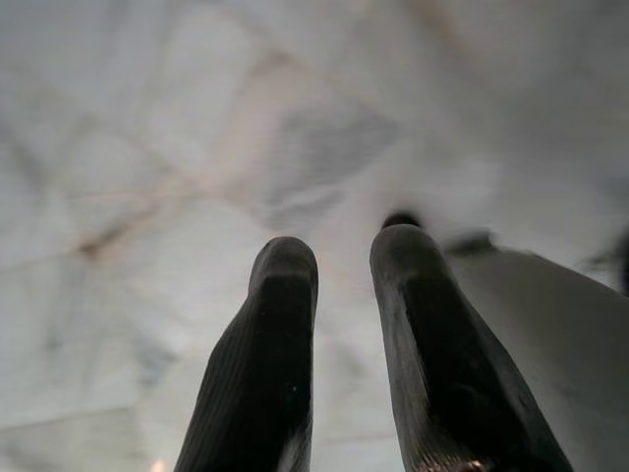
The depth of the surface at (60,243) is thirty-three inches.
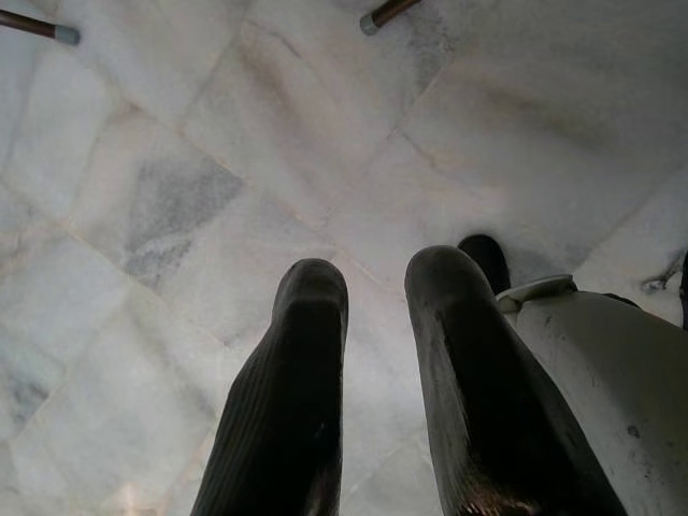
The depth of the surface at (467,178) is twenty-five inches.
